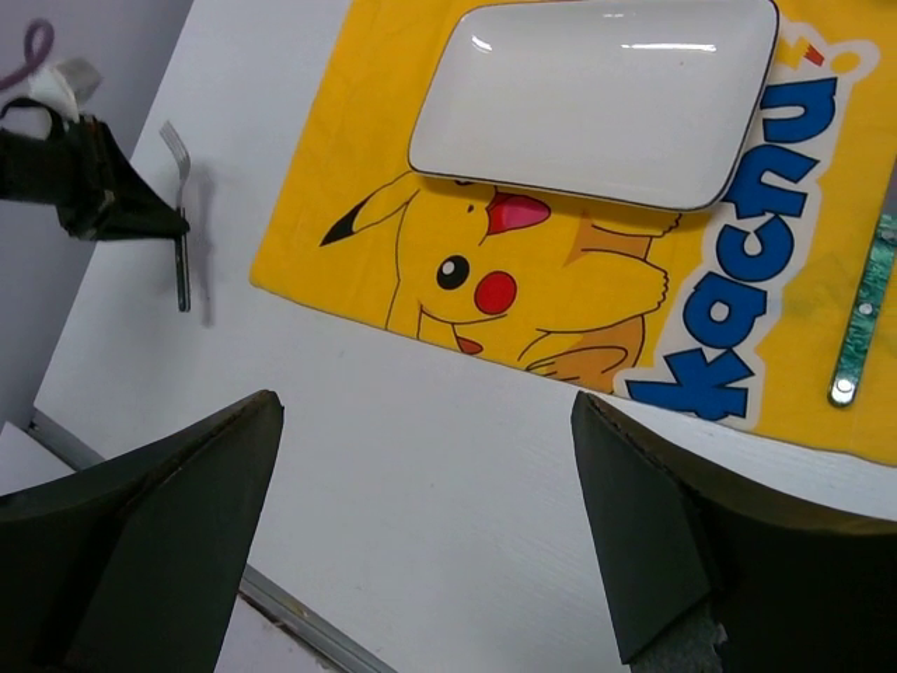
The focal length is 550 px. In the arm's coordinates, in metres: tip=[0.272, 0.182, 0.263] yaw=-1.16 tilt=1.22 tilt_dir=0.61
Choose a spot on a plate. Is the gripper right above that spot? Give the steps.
Plate: pixel (603, 98)
Spot straight below the gripper: (613, 464)
Gap right in the image: about 0.017 m
Gap up in the image: about 0.263 m
Image right, in the arm's axes = (cos(yaw), sin(yaw)) = (cos(-1.16), sin(-1.16)) = (0.399, -0.917)
Image up, in the arm's axes = (-sin(yaw), cos(yaw)) = (0.917, 0.399)
Move = gap right * image right + gap up * image up = 0.017 * (0.399, -0.917) + 0.263 * (0.917, 0.399) = (0.248, 0.089) m
Goal = tip + move = (0.272, 0.182) + (0.248, 0.089) = (0.520, 0.271) m
Length of the move = sqrt(0.248^2 + 0.089^2) = 0.263 m
Lined up (within 0.02 m)? 0.263 >= 0.02, so no
